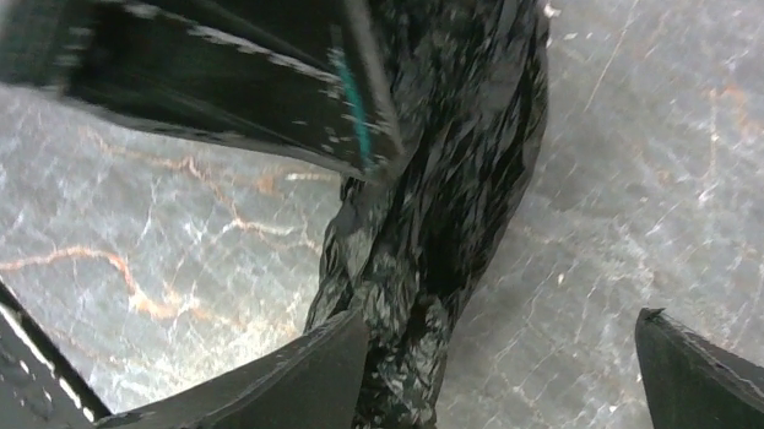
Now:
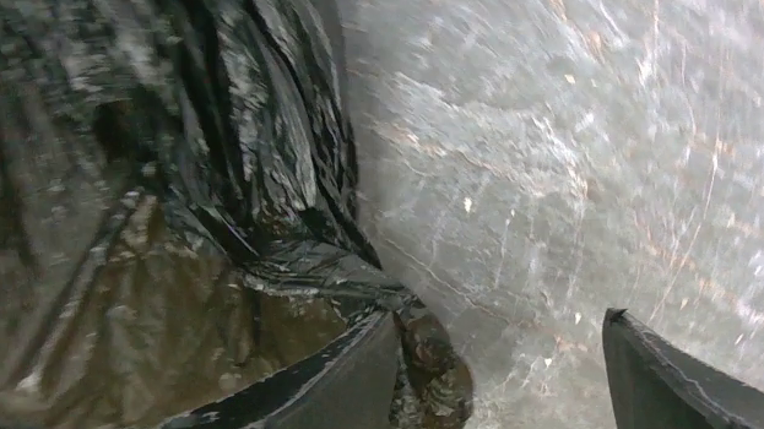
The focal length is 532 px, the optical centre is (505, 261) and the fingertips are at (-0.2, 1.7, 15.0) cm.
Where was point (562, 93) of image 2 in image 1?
[637, 209]
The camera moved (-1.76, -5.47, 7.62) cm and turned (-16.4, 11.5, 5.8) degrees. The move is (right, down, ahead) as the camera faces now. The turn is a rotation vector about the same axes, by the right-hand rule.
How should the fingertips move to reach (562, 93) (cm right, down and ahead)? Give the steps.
Match in image 1: (637, 209)
Lens distortion: small
Corrected for the turn = (637, 209) rotated by (16.4, -11.5, -5.8) degrees = (519, 41)
Shift in y = 41 − 93 = -52 px
Pixels from centre = 41 − 261 = -220 px
Depth = (focal length × move down − pixels from centre × move ahead) ÷ shift = (532 × (-5.47) − (-220) × 7.62) ÷ (-52) = (-2910.04 − (-1676.4)) ÷ (-52) = -1233.64 ÷ (-52) = 23.7 cm
Right of the camera = (x − centre x) × depth ÷ focal length = (562 − 505) × 23.7 ÷ 532 = 2.5 cm
Down from the camera = (y − centre y) × depth ÷ focal length = (93 − 261) × 23.7 ÷ 532 = -7.5 cm
From the fingertips = (right, down, depth) − fingertips = (2.5, -7.5, 23.7) − (-0.2, 1.7, 15.0) = (2.7, -9.2, 8.7) cm
Would the fingertips close on that exact spot? no
